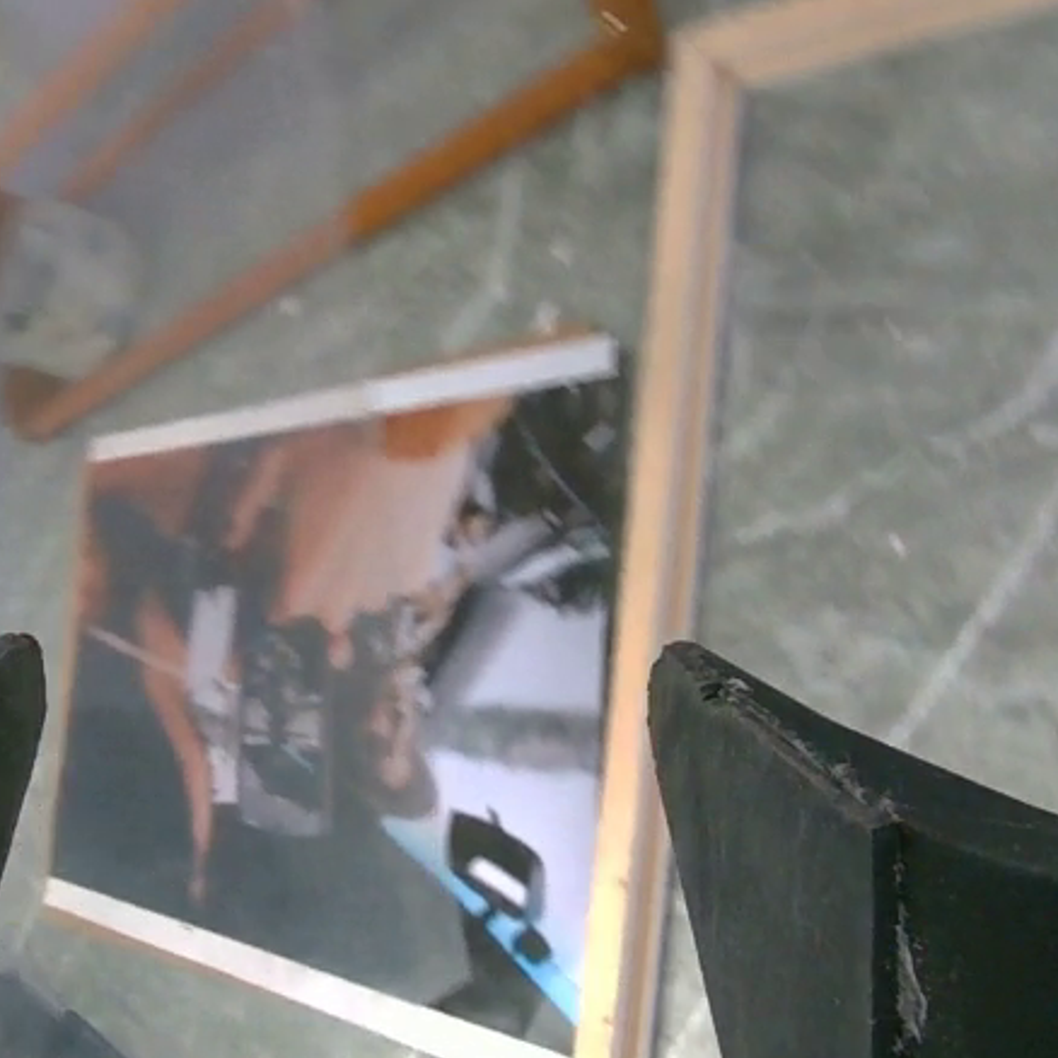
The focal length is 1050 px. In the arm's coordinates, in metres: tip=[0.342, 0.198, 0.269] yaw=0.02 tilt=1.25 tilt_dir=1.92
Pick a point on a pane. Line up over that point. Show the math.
Pane: pixel (1054, 532)
Spot straight below the gripper: (939, 731)
Offset right in the image ≈ 0.039 m
Offset up in the image ≈ 0.058 m
Image right, in the arm's axes = (cos(yaw), sin(yaw)) = (cos(0.02), sin(0.02)) = (1.000, 0.020)
Image up, in the arm's axes = (-sin(yaw), cos(yaw)) = (-0.020, 1.000)
Move = offset right · image right + offset up · image up = 0.039 · (1.000, 0.020) + 0.058 · (-0.020, 1.000) = (0.038, 0.059) m
Goal = tip + move = (0.342, 0.198) + (0.038, 0.059) = (0.380, 0.257) m
Length of the move = √(0.038² + 0.059²) = 0.070 m
Lined up already (within 0.02 m)? 0.070 ≥ 0.02, so no
